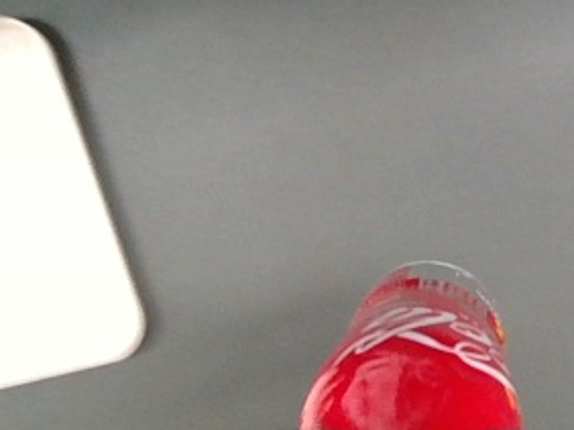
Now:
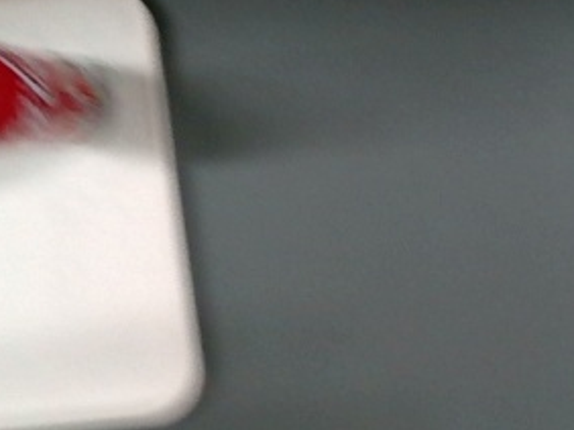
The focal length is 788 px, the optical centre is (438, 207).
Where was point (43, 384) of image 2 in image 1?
[31, 340]
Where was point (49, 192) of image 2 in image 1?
[4, 193]
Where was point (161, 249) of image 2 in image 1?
[96, 225]
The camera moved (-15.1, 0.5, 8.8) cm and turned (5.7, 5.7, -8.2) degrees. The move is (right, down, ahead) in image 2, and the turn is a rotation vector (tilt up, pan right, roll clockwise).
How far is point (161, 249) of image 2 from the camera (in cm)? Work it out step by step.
In image 1: (96, 225)
Lens distortion: small
Without the rotation = (96, 225) rotated by (-5.7, -5.7, 8.2) degrees = (-8, 249)
Shift in x = -8 - 161 = -169 px
Pixels from centre = -8 - 438 = -446 px
Depth = (focal length * move right - pixels from centre * move ahead) / shift = (788 * (-15.1) - (-446) * 8.8) / (-169) = (-11898.8 - (-3924.8)) / (-169) = -7974 / (-169) = 47.2 cm
